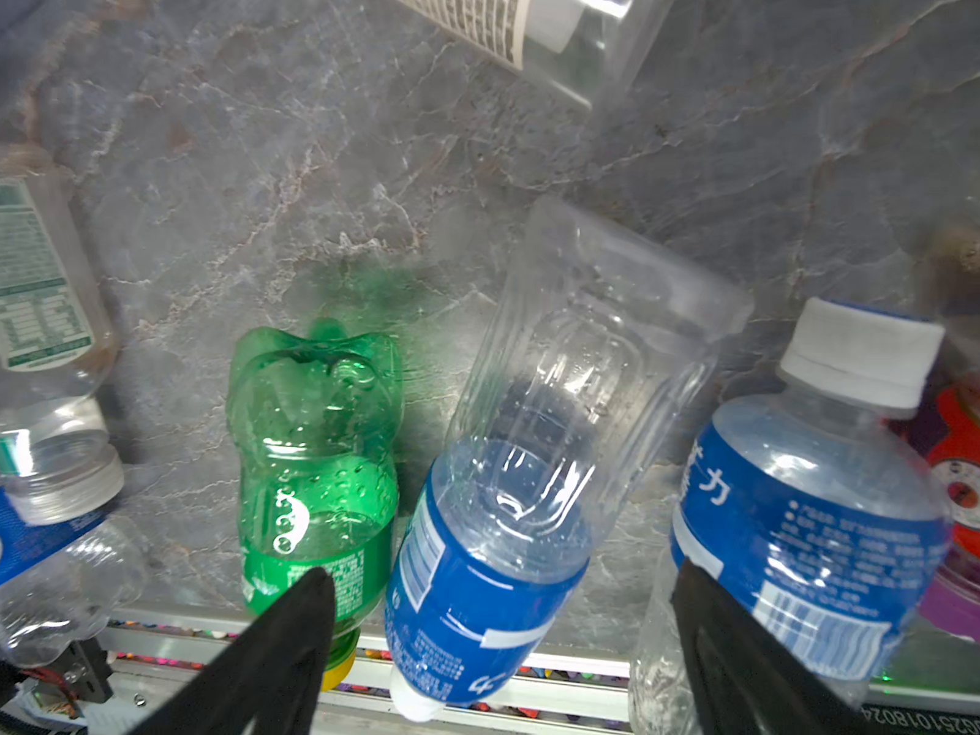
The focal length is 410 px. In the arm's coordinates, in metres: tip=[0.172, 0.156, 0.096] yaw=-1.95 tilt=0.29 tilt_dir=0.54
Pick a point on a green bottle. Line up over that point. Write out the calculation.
Green bottle: pixel (316, 402)
Going straight down, the gripper lands at: (523, 500)
Gap right in the image ≈ -0.073 m
Gap up in the image ≈ 0.019 m
Image right, in the arm's axes = (cos(yaw), sin(yaw)) = (cos(-1.95), sin(-1.95)) = (-0.370, -0.929)
Image up, in the arm's axes = (-sin(yaw), cos(yaw)) = (0.929, -0.370)
Move = gap right * image right + gap up * image up = -0.073 * (-0.370, -0.929) + 0.019 * (0.929, -0.370) = (0.045, 0.061) m
Goal = tip + move = (0.172, 0.156) + (0.045, 0.061) = (0.217, 0.217) m
Length of the move = sqrt(0.045^2 + 0.061^2) = 0.076 m
Lined up before moving (within 0.02 m)? 0.076 >= 0.02, so no
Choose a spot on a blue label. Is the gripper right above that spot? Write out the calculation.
Blue label: pixel (826, 568)
Going straight down, the gripper lands at: (523, 500)
Gap right in the image ≈ 0.077 m
Gap up in the image ≈ -0.002 m
Image right, in the arm's axes = (cos(yaw), sin(yaw)) = (cos(-1.95), sin(-1.95)) = (-0.370, -0.929)
Image up, in the arm's axes = (-sin(yaw), cos(yaw)) = (0.929, -0.370)
Move = gap right * image right + gap up * image up = 0.077 * (-0.370, -0.929) + (-0.002) * (0.929, -0.370) = (-0.030, -0.071) m
Goal = tip + move = (0.172, 0.156) + (-0.030, -0.071) = (0.142, 0.085) m
Length of the move = sqrt((-0.030)^2 + (-0.071)^2) = 0.077 m
Lined up (within 0.02 m)? 0.077 >= 0.02, so no
